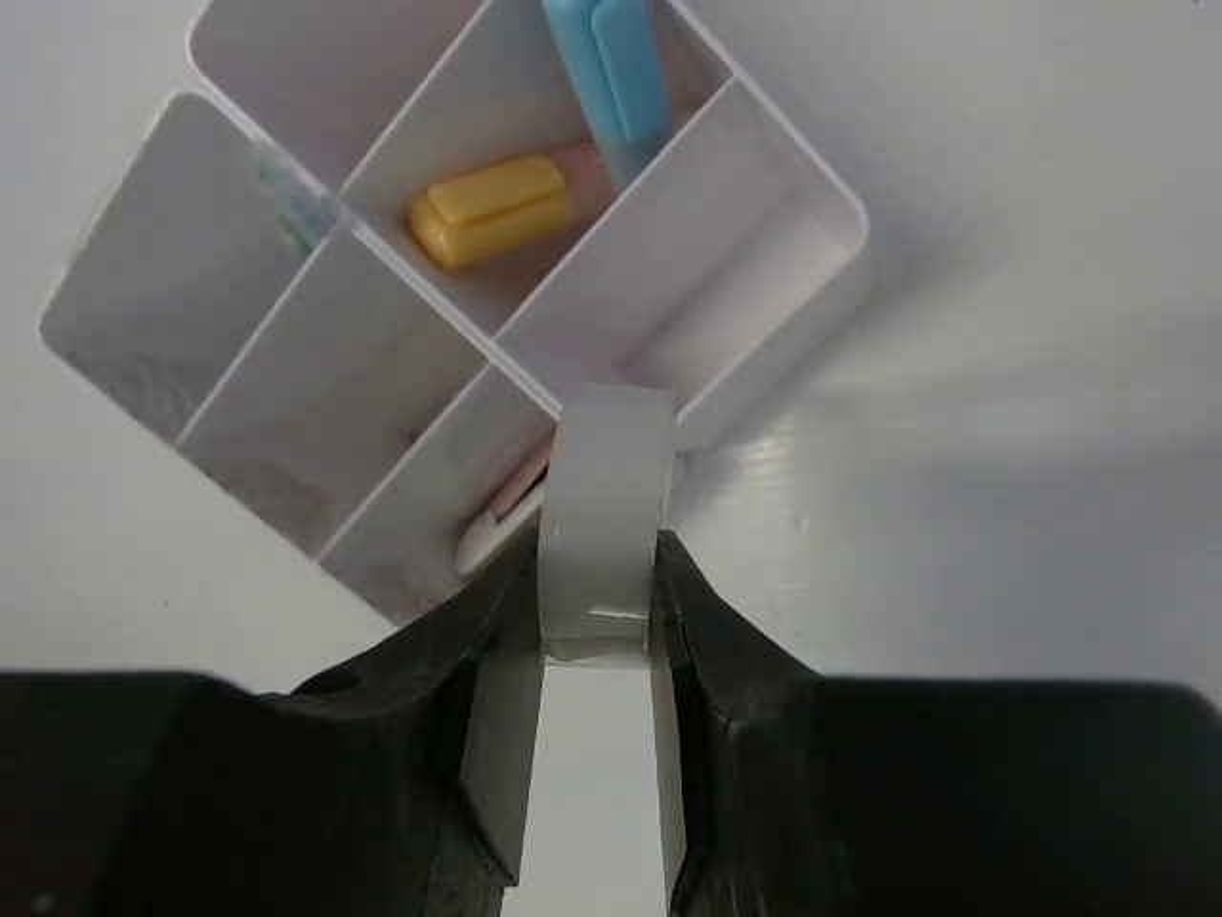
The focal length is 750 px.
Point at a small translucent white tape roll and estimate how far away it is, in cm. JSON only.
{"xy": [613, 457], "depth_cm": 12.7}
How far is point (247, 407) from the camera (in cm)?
23.0
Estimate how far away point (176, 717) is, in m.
0.035
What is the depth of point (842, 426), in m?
0.260
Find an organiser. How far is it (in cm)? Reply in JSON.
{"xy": [354, 386], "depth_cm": 25.4}
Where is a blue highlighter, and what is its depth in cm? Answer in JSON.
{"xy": [604, 37], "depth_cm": 17.2}
